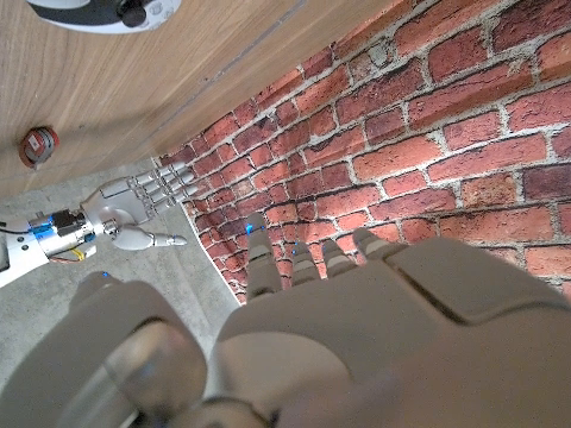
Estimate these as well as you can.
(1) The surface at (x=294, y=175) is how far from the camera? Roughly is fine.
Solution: Around 843 mm
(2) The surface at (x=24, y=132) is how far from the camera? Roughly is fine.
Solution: Around 398 mm
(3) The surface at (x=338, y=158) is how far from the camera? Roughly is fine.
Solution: Around 703 mm
